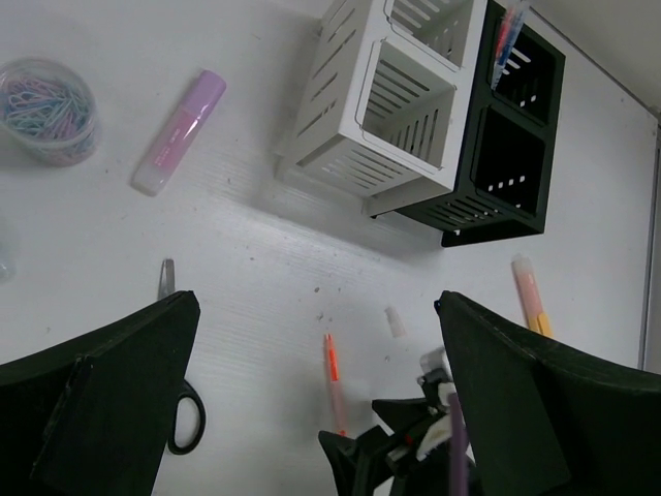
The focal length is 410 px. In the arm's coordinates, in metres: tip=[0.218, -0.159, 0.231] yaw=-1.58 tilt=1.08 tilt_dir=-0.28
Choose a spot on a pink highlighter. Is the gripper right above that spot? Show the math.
Pink highlighter: at (178, 133)
Where the gripper would land: (208, 303)
Error right in the picture ≈ -0.032 m
Error up in the picture ≈ 0.141 m
Picture right, in the arm's axes = (cos(yaw), sin(yaw)) = (cos(-1.58), sin(-1.58)) = (-0.009, -1.000)
Picture up, in the arm's axes = (-sin(yaw), cos(yaw)) = (1.000, -0.009)
Move = error right × picture right + error up × picture up = -0.032 × (-0.009, -1.000) + 0.141 × (1.000, -0.009) = (0.141, 0.031) m
New position = tip + move = (0.218, -0.159) + (0.141, 0.031) = (0.359, -0.128) m
Length of the move = √(0.141² + 0.031²) = 0.144 m
Lined up (within 0.02 m)? 0.144 ≥ 0.02, so no
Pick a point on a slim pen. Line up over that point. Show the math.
Slim pen: at (506, 42)
Where the gripper would land: (208, 303)
Error right in the picture ≈ 0.236 m
Error up in the picture ≈ 0.236 m
Picture right, in the arm's axes = (cos(yaw), sin(yaw)) = (cos(-1.58), sin(-1.58)) = (-0.009, -1.000)
Picture up, in the arm's axes = (-sin(yaw), cos(yaw)) = (1.000, -0.009)
Move = error right × picture right + error up × picture up = 0.236 × (-0.009, -1.000) + 0.236 × (1.000, -0.009) = (0.234, -0.238) m
New position = tip + move = (0.218, -0.159) + (0.234, -0.238) = (0.452, -0.397) m
Length of the move = √(0.234² + (-0.238)²) = 0.334 m
Lined up to begin with (within 0.02 m)? 0.334 ≥ 0.02, so no
